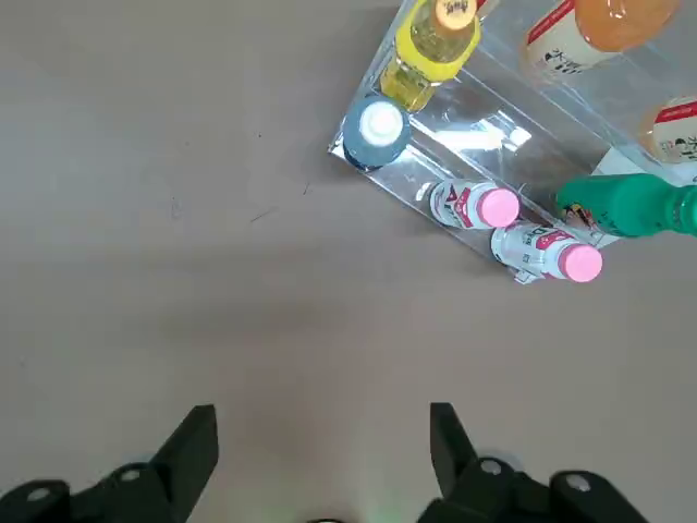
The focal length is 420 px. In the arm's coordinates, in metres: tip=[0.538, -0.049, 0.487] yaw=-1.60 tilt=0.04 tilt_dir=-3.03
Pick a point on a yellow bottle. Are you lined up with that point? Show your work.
Yellow bottle: at (439, 35)
Spot straight below the gripper: (343, 248)
Gap right in the image ≈ 0.076 m
Gap up in the image ≈ 0.193 m
Image right, in the arm's axes = (cos(yaw), sin(yaw)) = (cos(-1.60), sin(-1.60)) = (-0.029, -1.000)
Image up, in the arm's axes = (-sin(yaw), cos(yaw)) = (1.000, -0.029)
Move = gap right × image right + gap up × image up = 0.076 × (-0.029, -1.000) + 0.193 × (1.000, -0.029) = (0.191, -0.082) m
Goal = tip + move = (0.538, -0.049) + (0.191, -0.082) = (0.729, -0.131) m
Distance to move = √(0.191² + (-0.082)²) = 0.208 m
Lined up (within 0.02 m)? 0.208 ≥ 0.02, so no
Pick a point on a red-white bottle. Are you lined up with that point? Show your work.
Red-white bottle: at (536, 250)
Spot straight below the gripper: (343, 248)
Gap right in the image ≈ 0.227 m
Gap up in the image ≈ 0.014 m
Image right, in the arm's axes = (cos(yaw), sin(yaw)) = (cos(-1.60), sin(-1.60)) = (-0.029, -1.000)
Image up, in the arm's axes = (-sin(yaw), cos(yaw)) = (1.000, -0.029)
Move = gap right × image right + gap up × image up = 0.227 × (-0.029, -1.000) + 0.014 × (1.000, -0.029) = (0.007, -0.227) m
Goal = tip + move = (0.538, -0.049) + (0.007, -0.227) = (0.545, -0.276) m
Distance to move = √(0.007² + (-0.227)²) = 0.227 m
Lined up (within 0.02 m)? 0.227 ≥ 0.02, so no
